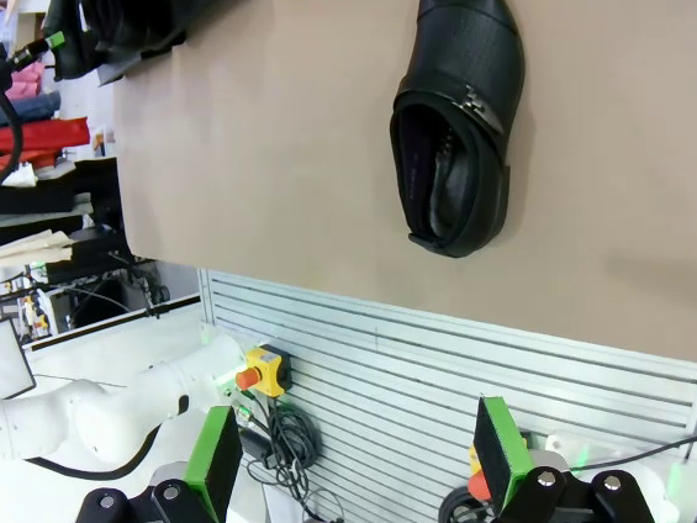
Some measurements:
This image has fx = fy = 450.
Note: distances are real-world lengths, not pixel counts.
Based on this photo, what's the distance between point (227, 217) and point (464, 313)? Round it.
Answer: 39 cm
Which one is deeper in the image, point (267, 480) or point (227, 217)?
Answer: point (267, 480)
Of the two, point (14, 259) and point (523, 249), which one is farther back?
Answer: point (14, 259)
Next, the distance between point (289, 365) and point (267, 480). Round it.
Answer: 37 cm
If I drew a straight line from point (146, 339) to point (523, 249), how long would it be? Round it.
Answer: 105 cm
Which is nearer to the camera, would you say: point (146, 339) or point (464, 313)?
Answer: point (464, 313)
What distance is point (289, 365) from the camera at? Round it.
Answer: 86 cm
